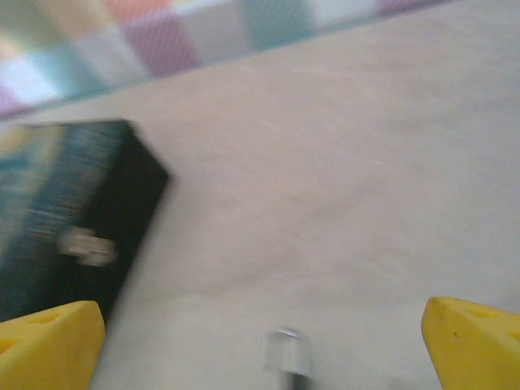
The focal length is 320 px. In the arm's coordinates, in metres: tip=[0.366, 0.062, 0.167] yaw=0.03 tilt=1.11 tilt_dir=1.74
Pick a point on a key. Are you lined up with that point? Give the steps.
Key: at (287, 353)
Going straight down, the gripper lands at: (324, 377)
Offset right in the image ≈ -0.025 m
Offset up in the image ≈ 0.017 m
Image right, in the arm's axes = (cos(yaw), sin(yaw)) = (cos(0.03), sin(0.03)) = (1.000, 0.030)
Image up, in the arm's axes = (-sin(yaw), cos(yaw)) = (-0.030, 1.000)
Move = offset right · image right + offset up · image up = -0.025 · (1.000, 0.030) + 0.017 · (-0.030, 1.000) = (-0.026, 0.016) m
New position = tip + move = (0.366, 0.062) + (-0.026, 0.016) = (0.340, 0.078) m
Distance to move = √((-0.026)² + 0.016²) = 0.031 m
Lined up (within 0.02 m)? 0.031 ≥ 0.02, so no
